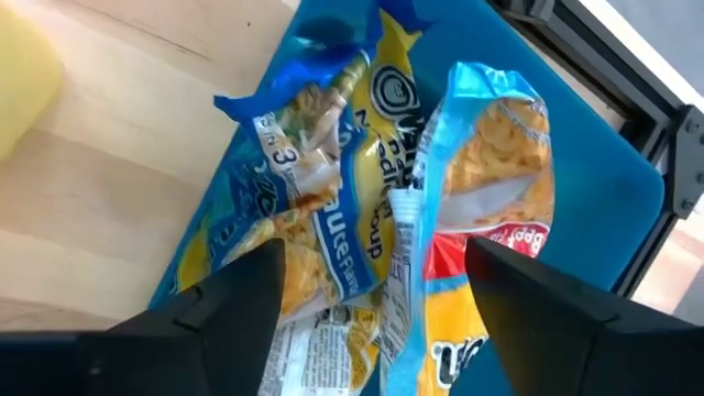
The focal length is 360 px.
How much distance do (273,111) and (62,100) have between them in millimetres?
95

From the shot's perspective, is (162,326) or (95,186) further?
(95,186)

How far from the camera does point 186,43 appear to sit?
14.7 centimetres

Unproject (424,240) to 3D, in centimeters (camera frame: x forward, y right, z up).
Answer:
(10.3, 2.1, -1.3)

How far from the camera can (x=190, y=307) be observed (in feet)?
0.213

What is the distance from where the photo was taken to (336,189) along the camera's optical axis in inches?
4.43

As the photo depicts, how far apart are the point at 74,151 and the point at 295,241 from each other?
10.4cm

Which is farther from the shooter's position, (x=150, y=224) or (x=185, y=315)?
(x=150, y=224)

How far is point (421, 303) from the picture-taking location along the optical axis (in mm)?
107

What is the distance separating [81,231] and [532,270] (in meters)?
0.173

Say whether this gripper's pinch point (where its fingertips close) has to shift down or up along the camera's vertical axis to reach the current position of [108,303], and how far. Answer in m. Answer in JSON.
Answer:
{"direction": "down", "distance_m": 0.031}

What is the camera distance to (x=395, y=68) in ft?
0.385

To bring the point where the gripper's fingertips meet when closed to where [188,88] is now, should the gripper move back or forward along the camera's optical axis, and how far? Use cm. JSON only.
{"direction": "forward", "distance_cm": 4.3}

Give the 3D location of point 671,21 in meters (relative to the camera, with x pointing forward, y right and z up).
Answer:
(0.234, 0.211, 0.115)

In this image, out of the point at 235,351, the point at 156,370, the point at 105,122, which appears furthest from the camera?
the point at 105,122

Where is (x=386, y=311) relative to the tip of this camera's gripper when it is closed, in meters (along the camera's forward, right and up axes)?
(0.008, 0.001, -0.019)

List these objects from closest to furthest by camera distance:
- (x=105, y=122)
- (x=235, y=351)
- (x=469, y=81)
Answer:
(x=235, y=351) → (x=469, y=81) → (x=105, y=122)

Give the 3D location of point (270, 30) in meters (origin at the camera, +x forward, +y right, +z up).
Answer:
(0.156, -0.035, 0.072)

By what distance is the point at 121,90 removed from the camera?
144 mm

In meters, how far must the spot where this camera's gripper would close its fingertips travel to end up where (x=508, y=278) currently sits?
0.035

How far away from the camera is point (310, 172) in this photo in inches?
4.35

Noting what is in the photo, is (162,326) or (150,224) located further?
(150,224)

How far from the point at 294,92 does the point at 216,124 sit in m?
0.066

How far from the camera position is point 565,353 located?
0.230ft

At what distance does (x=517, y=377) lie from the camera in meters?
0.088

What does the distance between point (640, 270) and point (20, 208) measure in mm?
370

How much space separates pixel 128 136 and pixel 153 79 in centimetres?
2.6
